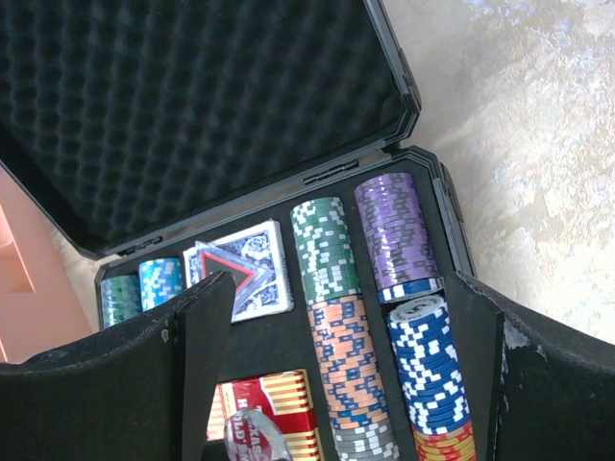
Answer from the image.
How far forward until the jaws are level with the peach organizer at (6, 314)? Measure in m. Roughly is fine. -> For the fingertips to be even with the peach organizer at (6, 314), the arm must advance 0.11 metres.
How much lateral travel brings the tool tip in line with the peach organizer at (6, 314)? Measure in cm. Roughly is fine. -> The left/right gap between the gripper fingers and the peach organizer at (6, 314) measures 33 centimetres to the left.
